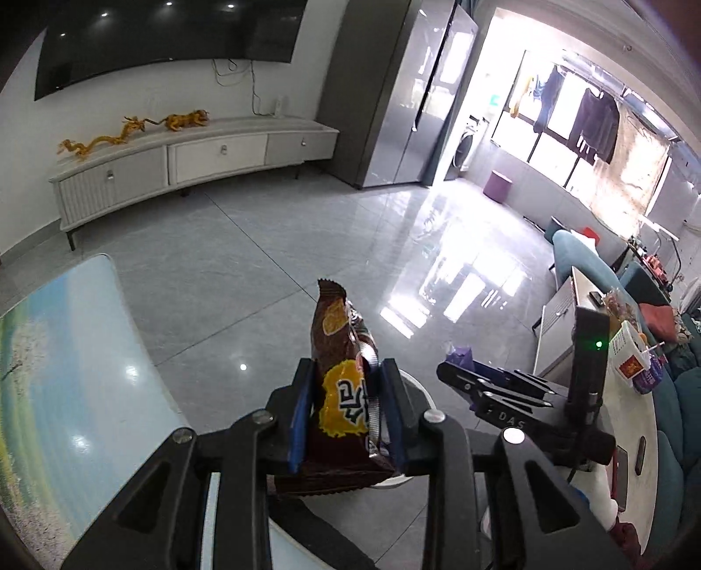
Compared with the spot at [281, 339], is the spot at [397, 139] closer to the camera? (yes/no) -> no
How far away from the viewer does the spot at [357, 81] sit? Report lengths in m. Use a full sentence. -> From the look of it, the spot at [357, 81] is 1.42 m from the camera.
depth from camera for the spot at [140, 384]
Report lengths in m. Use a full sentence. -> The depth of the spot at [140, 384] is 0.20 m.
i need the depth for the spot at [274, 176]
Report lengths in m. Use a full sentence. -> From the lens, the spot at [274, 176] is about 1.73 m away.
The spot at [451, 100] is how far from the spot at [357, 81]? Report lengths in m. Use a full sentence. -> The Euclidean distance from the spot at [357, 81] to the spot at [451, 100] measures 0.93 m.
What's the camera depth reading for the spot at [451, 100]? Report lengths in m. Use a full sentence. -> The distance between the camera and the spot at [451, 100] comes out to 1.76 m.
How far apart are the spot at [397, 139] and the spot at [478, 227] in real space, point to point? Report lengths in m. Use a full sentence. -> The actual distance between the spot at [397, 139] and the spot at [478, 227] is close to 1.01 m.
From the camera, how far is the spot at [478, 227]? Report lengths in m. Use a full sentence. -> The spot at [478, 227] lies at roughly 2.07 m from the camera.
